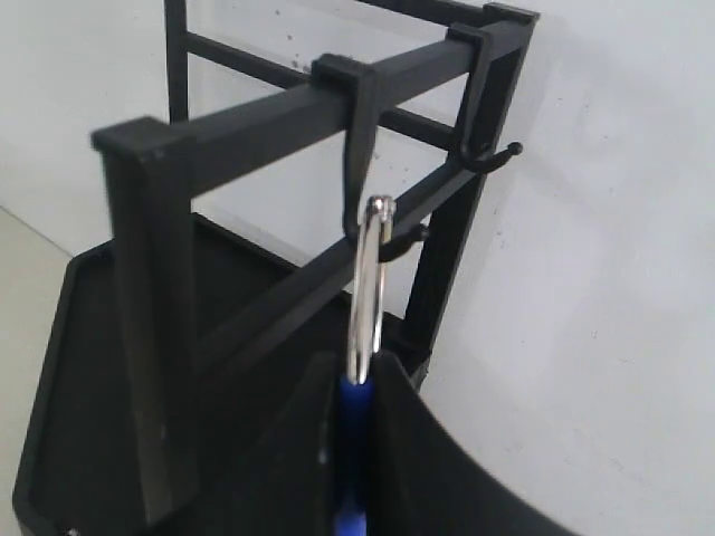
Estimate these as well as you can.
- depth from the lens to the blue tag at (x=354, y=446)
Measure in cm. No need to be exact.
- 10 centimeters
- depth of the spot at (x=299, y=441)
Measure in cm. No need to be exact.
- 8 centimeters
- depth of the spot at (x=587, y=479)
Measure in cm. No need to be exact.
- 36 centimeters
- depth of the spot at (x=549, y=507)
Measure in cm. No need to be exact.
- 39 centimeters
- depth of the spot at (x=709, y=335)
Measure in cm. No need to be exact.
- 28 centimeters
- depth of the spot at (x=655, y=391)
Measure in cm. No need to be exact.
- 31 centimeters
